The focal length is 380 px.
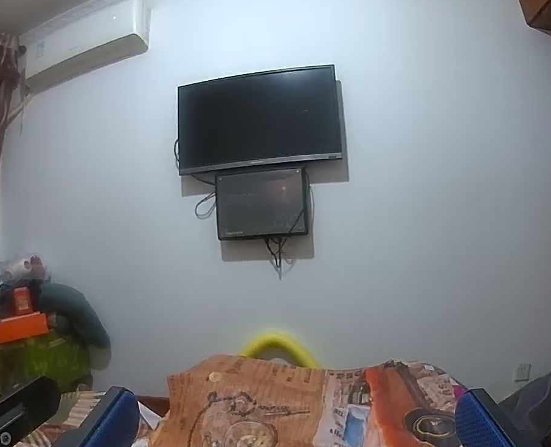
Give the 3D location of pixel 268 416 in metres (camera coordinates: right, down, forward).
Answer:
(-0.019, 0.433, 0.768)

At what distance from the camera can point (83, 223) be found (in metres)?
1.81

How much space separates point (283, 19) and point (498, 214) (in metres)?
1.36

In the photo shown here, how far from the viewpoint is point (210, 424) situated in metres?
0.74

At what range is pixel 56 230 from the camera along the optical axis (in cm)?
184.5

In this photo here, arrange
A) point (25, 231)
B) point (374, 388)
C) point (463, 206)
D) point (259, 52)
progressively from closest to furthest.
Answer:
point (374, 388)
point (463, 206)
point (259, 52)
point (25, 231)

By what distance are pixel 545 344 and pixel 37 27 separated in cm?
354.5

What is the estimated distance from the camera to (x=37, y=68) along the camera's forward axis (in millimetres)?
1787

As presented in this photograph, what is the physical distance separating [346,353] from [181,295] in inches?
31.92

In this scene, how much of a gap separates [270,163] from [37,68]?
157.9 cm

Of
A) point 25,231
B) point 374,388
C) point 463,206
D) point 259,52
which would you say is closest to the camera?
point 374,388

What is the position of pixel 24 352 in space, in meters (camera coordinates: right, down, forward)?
(-1.156, 0.529, 1.359)

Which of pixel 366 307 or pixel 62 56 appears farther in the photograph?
pixel 62 56

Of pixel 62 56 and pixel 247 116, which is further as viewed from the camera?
pixel 62 56

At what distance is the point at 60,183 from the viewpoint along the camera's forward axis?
6.078 ft

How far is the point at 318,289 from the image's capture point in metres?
1.61

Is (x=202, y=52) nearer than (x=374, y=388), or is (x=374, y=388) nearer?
(x=374, y=388)

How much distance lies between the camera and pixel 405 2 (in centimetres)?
157.1

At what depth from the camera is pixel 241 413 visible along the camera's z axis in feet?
2.54

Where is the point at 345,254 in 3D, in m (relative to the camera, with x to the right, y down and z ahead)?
(0.298, 0.129, 1.594)

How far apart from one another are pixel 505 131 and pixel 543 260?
631mm

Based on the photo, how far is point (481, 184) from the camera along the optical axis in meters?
1.50

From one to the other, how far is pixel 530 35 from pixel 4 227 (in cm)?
317.6
